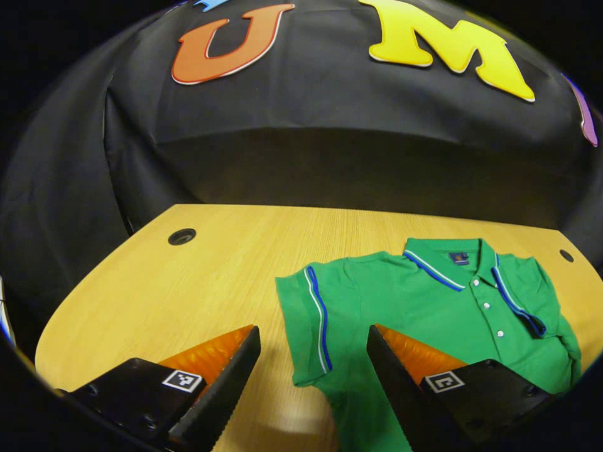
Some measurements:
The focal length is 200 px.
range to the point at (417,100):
0.208 metres
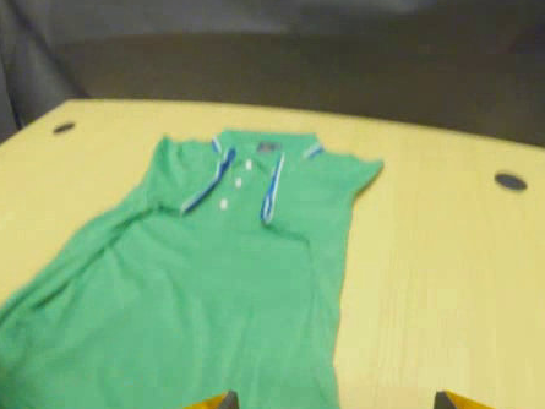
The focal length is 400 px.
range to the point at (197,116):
0.719 metres
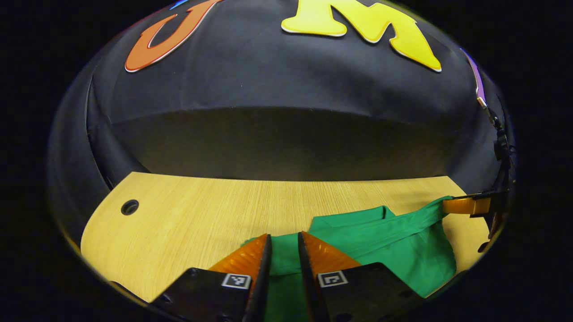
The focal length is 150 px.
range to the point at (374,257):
0.138 metres
